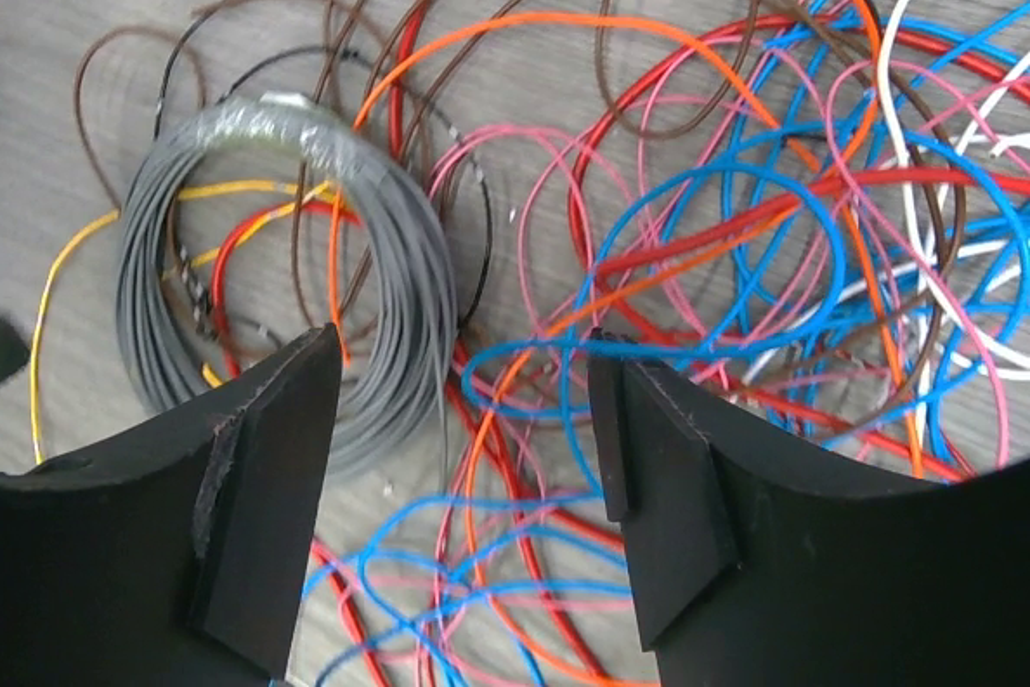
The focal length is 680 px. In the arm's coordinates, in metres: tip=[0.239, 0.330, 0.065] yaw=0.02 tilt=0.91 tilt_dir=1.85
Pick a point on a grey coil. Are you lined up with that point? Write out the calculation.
Grey coil: at (396, 392)
Going straight down, the gripper lands at: (520, 333)
Error right in the picture ≈ -0.032 m
Error up in the picture ≈ -0.017 m
Picture right, in the arm's axes = (cos(yaw), sin(yaw)) = (cos(0.02), sin(0.02)) = (1.000, 0.020)
Picture up, in the arm's axes = (-sin(yaw), cos(yaw)) = (-0.020, 1.000)
Move = error right × picture right + error up × picture up = -0.032 × (1.000, 0.020) + (-0.017) × (-0.020, 1.000) = (-0.032, -0.018) m
New position = tip + move = (0.239, 0.330) + (-0.032, -0.018) = (0.207, 0.312) m
Distance to move = √((-0.032)² + (-0.018)²) = 0.037 m
Lined up (within 0.02 m)? 0.037 ≥ 0.02, so no
